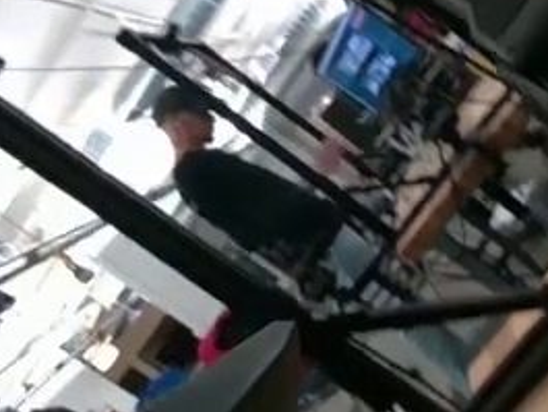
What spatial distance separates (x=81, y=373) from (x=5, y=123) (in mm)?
4982

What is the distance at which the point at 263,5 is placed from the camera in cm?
506.5

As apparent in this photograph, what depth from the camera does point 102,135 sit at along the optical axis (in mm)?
5042

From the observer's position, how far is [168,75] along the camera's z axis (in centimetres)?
217.9

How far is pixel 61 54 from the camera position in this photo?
14.299ft

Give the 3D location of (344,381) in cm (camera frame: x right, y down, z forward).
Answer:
(7.7, 19.0, 71.5)

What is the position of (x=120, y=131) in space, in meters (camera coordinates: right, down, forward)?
(-1.051, -0.522, 5.070)

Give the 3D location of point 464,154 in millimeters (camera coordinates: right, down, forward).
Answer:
(576, -157, 1972)

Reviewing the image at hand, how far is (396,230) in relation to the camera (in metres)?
2.169

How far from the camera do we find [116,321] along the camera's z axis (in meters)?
5.491

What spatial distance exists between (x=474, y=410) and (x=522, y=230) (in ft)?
8.480

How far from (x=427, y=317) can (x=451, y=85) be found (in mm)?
2455

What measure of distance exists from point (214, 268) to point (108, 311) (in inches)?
195.92

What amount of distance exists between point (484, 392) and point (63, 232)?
4817mm

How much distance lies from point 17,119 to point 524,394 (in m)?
0.599

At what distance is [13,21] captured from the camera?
386.3cm

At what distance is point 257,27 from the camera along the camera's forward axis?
5058 millimetres

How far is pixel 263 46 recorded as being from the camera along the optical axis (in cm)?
506.3
